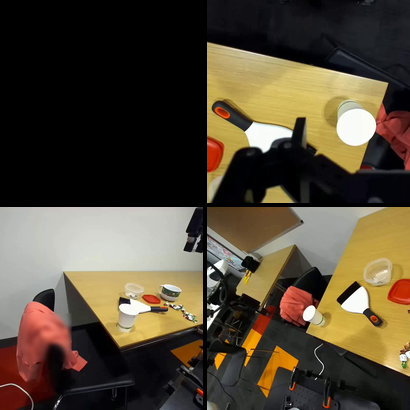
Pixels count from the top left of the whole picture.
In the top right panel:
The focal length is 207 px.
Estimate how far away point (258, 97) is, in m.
0.535
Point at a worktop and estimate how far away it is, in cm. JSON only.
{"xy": [287, 90], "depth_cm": 53.3}
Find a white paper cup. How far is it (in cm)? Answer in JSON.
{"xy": [355, 126], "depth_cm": 46.6}
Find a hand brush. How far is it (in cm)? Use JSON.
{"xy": [263, 134], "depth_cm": 54.8}
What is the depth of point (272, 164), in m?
0.111
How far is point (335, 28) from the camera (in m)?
1.223
